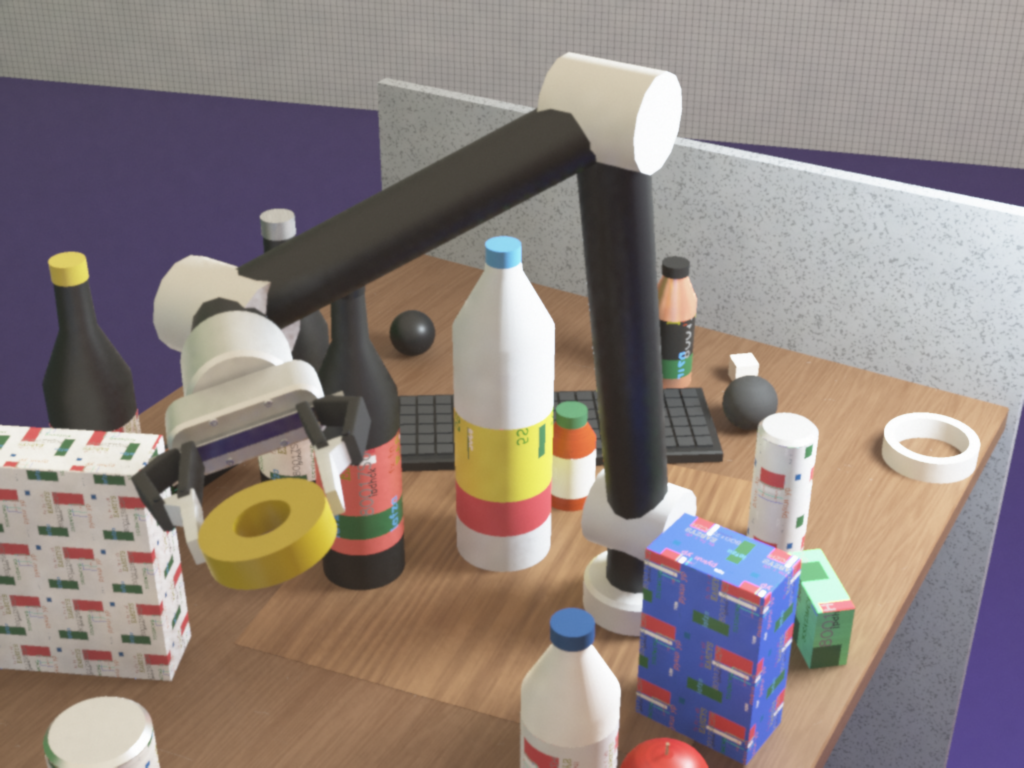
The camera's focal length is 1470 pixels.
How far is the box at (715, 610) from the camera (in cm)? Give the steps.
Real span ≈ 17.7 cm
Edge pixels: (699, 742), (726, 529)
Span in the image = √((726 − 699)² + (742 − 529)²) = 215 px
Distance = focal length × real span ÷ span in the image = 1470 × 17.7 ÷ 215 = 121.0 cm
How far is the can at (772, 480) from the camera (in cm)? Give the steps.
Real span ≈ 5.0 cm
Edge pixels: (753, 478), (810, 485)
Span in the image = √((810 − 753)² + (485 − 478)²) = 57 px
Distance = focal length × real span ÷ span in the image = 1470 × 5.0 ÷ 57 = 128.9 cm
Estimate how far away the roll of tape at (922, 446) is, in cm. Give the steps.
Real span ≈ 9.1 cm
Edge pixels: (884, 439), (976, 457)
Span in the image = √((976 − 884)² + (457 − 439)²) = 94 px
Distance = focal length × real span ÷ span in the image = 1470 × 9.1 ÷ 94 = 142.3 cm
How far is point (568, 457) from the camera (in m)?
1.40
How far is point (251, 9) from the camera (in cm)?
423.2
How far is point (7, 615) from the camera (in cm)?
120.9
